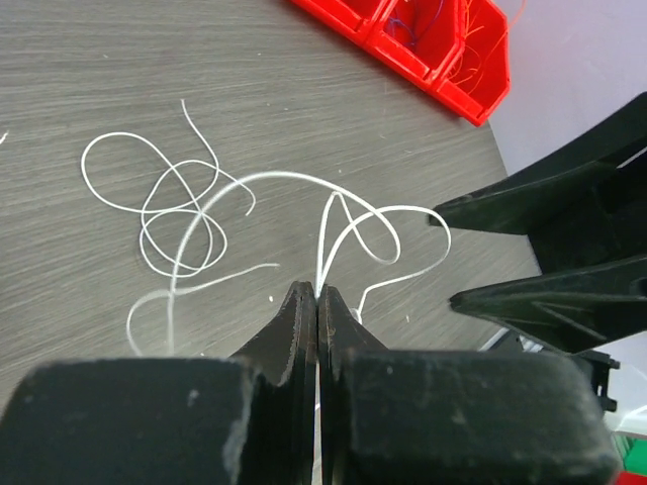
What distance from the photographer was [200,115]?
0.369 meters

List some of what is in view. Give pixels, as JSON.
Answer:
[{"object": "white cable", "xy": [253, 178]}]

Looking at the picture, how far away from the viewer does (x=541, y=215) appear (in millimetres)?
236

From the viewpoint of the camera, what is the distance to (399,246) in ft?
1.617

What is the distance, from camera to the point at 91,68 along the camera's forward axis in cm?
32.0

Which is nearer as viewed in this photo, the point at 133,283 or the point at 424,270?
the point at 133,283

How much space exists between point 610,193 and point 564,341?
0.084 meters

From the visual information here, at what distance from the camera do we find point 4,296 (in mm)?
262

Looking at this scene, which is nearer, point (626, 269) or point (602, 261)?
point (626, 269)

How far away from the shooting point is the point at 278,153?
16.26 inches

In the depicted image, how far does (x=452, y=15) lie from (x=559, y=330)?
474 millimetres

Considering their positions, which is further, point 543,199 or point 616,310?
point 543,199

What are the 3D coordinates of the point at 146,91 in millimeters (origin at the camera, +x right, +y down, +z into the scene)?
(-156, -134, 344)

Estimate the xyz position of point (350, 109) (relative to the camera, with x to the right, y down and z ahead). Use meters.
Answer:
(0.032, -0.166, 0.488)

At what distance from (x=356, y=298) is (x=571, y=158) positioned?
27.3 centimetres

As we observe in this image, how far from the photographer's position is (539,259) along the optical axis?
246 mm

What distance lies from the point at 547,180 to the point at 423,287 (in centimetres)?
31.1

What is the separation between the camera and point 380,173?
19.58 inches
